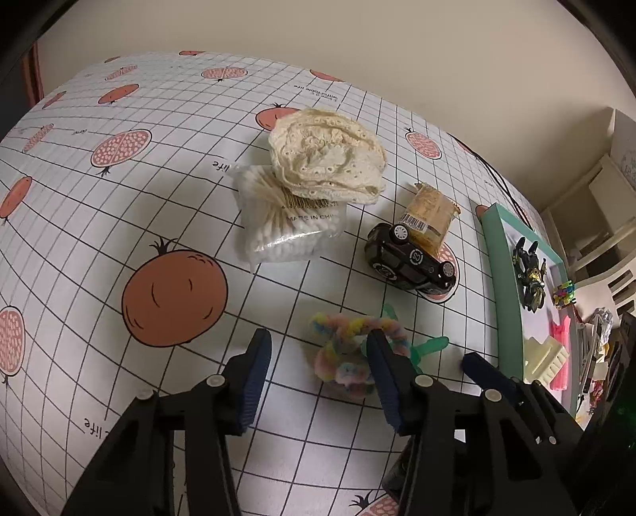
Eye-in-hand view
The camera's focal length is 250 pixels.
Work out how far point (197,189) is from the camera's viewpoint. I need it in centimeters. No need to be exact. -> 16 centimetres.
Estimate the camera's range to the green plastic toy seen at (429,346). I need it in centimeters. No need to be exact. -> 15 centimetres.
How far away does the black toy car seen at (410,260) sit from the point where this was shot? I need it in centimeters. No need to be exact. -> 15 centimetres.
Find the distance between the teal-rimmed white tray seen at (503,270) and the camera. I need it in centimeters. No need to be exact. -> 20 centimetres.
Guess how far the snack packet seen at (429,214) is from the lens. I need it in centimeters. No need to be exact. -> 18 centimetres.
Find the depth of point (174,230). I need it in centimeters. No need to be exact. -> 14 centimetres.
Give me the depth of point (353,370). I need it in centimeters. No need to be exact. -> 12 centimetres.
